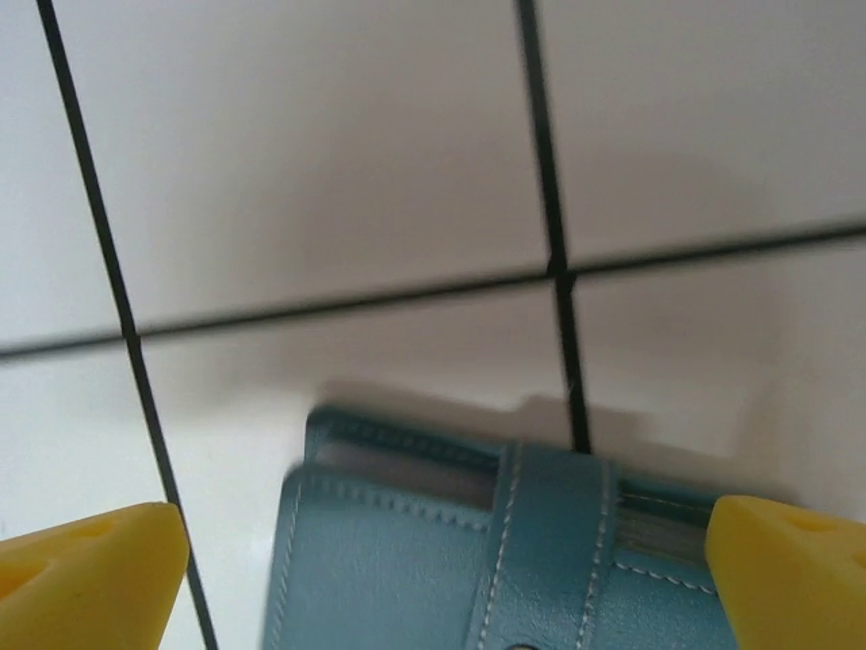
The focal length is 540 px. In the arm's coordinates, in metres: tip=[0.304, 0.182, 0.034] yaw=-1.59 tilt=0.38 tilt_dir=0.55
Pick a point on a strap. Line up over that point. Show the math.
Strap: at (548, 549)
Where the gripper would land: (453, 504)
Gap right in the image ≈ 0.017 m
Gap up in the image ≈ -0.007 m
Image right, in the arm's axes = (cos(yaw), sin(yaw)) = (cos(-1.59), sin(-1.59)) = (-0.019, -1.000)
Image up, in the arm's axes = (-sin(yaw), cos(yaw)) = (1.000, -0.019)
Move = gap right × image right + gap up × image up = 0.017 × (-0.019, -1.000) + (-0.007) × (1.000, -0.019) = (-0.007, -0.017) m
Target = tip + move = (0.304, 0.182) + (-0.007, -0.017) = (0.297, 0.165) m
Distance to move = √((-0.007)² + (-0.017)²) = 0.018 m
Lined up before the move (within 0.02 m)? 0.018 < 0.02, so yes
